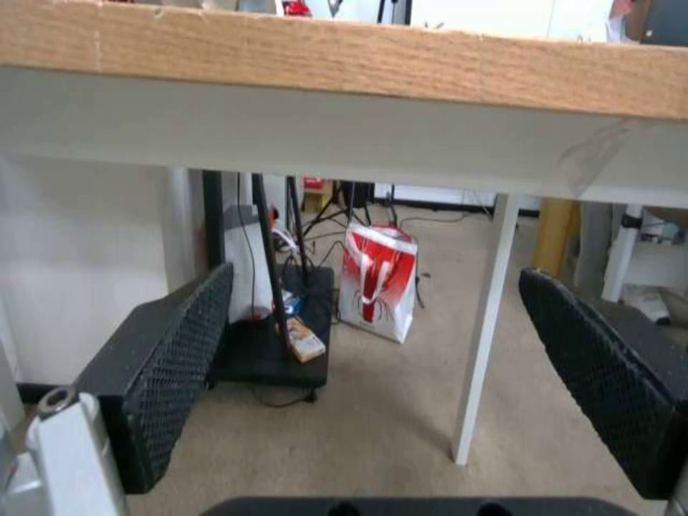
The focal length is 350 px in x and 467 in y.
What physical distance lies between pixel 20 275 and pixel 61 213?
19.0 centimetres

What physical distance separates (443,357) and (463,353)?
91 mm

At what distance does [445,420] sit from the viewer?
1081mm

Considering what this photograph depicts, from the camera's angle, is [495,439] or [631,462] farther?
[495,439]

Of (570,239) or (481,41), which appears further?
(570,239)

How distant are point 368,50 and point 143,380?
11.6cm

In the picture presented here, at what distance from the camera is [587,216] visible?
1.59 meters

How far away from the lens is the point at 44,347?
95.3 centimetres

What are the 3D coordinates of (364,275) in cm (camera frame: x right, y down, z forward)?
(6.7, 4.7, 135.8)

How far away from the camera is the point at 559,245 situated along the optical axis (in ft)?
5.91

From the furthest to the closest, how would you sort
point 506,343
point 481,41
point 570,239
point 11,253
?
point 570,239 → point 506,343 → point 11,253 → point 481,41

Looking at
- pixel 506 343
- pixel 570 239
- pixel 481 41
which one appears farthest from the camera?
pixel 570 239

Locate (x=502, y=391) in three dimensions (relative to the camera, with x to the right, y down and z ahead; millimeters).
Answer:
(533, 342, 1202)

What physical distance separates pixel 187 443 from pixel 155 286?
328mm

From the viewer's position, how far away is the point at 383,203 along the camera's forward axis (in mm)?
2962

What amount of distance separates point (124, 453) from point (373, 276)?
128.2 cm

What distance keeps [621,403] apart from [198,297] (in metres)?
0.11

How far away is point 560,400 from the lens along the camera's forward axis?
1.19 metres

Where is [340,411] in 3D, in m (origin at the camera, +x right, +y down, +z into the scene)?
(-0.020, 0.351, 1.081)

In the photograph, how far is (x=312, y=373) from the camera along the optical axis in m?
1.08

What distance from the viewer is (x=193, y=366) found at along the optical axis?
9.0 cm

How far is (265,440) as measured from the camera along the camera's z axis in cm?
96.4

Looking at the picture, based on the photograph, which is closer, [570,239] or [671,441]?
[671,441]
